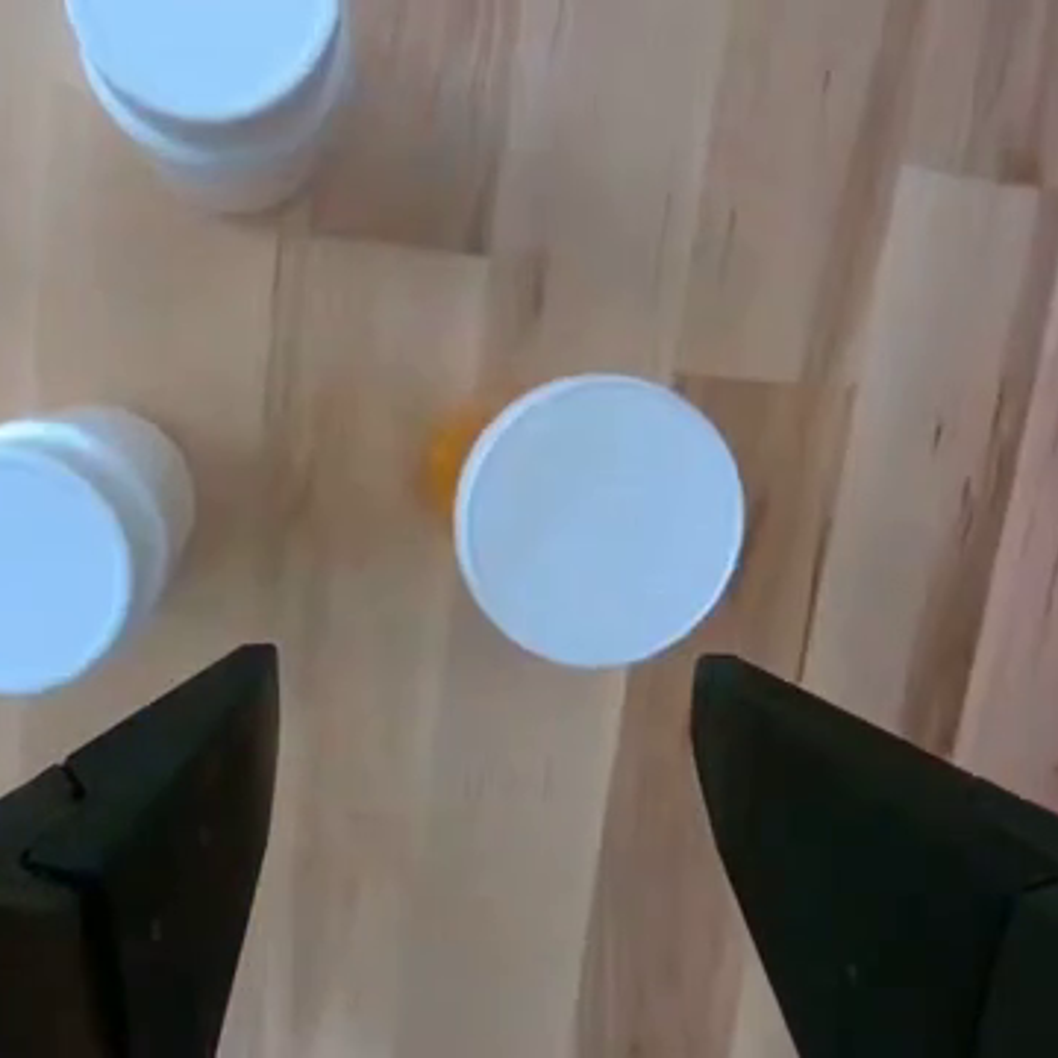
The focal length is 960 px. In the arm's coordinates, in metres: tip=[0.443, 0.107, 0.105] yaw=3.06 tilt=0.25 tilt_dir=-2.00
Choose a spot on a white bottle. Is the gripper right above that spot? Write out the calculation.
White bottle: pixel (216, 72)
Spot straight below the gripper: (424, 574)
Offset right in the picture ~ -0.034 m
Offset up in the picture ~ 0.077 m
Picture right, in the arm's axes = (cos(yaw), sin(yaw)) = (cos(3.06), sin(3.06)) = (-0.997, 0.082)
Picture up, in the arm's axes = (-sin(yaw), cos(yaw)) = (-0.082, -0.997)
Move = offset right * picture right + offset up * picture up = -0.034 * (-0.997, 0.082) + 0.077 * (-0.082, -0.997) = (0.028, -0.080) m
New position = tip + move = (0.443, 0.107) + (0.028, -0.080) = (0.471, 0.027) m
Distance to move = sqrt(0.028**2 + (-0.080)**2) = 0.085 m
Lined up (within 0.02 m)? 0.085 >= 0.02, so no
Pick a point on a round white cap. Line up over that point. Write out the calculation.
Round white cap: pixel (601, 501)
Spot straight below the gripper: (424, 574)
Offset right in the picture ~ 0.020 m
Offset up in the picture ~ 0.021 m
Picture right, in the arm's axes = (cos(yaw), sin(yaw)) = (cos(3.06), sin(3.06)) = (-0.997, 0.082)
Picture up, in the arm's axes = (-sin(yaw), cos(yaw)) = (-0.082, -0.997)
Move = offset right * picture right + offset up * picture up = 0.020 * (-0.997, 0.082) + 0.021 * (-0.082, -0.997) = (-0.022, -0.019) m
New position = tip + move = (0.443, 0.107) + (-0.022, -0.019) = (0.421, 0.088) m
Distance to move = sqrt((-0.022)**2 + (-0.019)**2) = 0.029 m
Lined up to begin with (within 0.02 m)? 0.029 >= 0.02, so no
